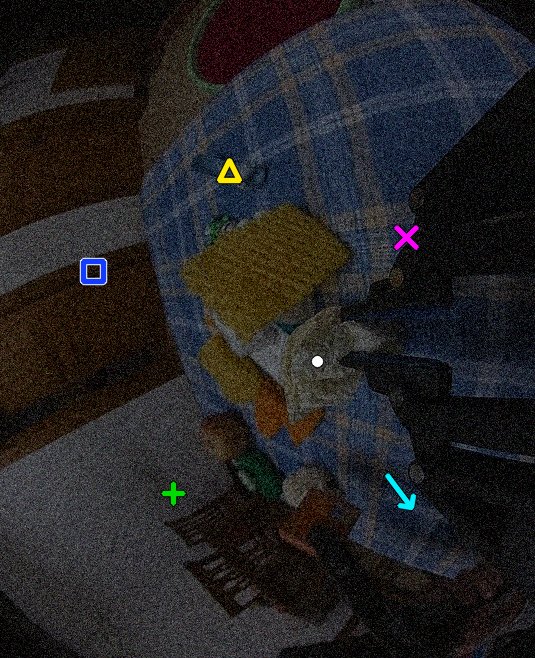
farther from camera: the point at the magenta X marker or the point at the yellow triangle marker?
the point at the yellow triangle marker
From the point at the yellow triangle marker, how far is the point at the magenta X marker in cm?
approx. 14.7 cm
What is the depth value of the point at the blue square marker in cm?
approx. 126.6 cm
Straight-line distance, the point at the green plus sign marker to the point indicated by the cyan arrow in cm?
approx. 216.2 cm
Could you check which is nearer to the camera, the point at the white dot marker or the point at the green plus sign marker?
the point at the white dot marker
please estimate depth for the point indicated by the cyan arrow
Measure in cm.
approx. 17.1 cm
